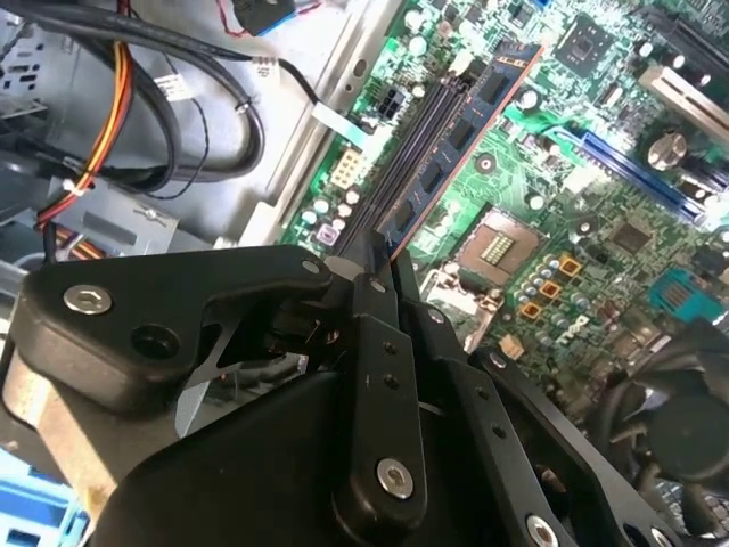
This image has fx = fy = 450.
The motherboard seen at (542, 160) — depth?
25.0 centimetres.

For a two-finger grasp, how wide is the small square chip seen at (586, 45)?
2.3 centimetres.

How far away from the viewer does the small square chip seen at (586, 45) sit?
22.3 centimetres.

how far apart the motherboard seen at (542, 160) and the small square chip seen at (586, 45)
5.9 centimetres.

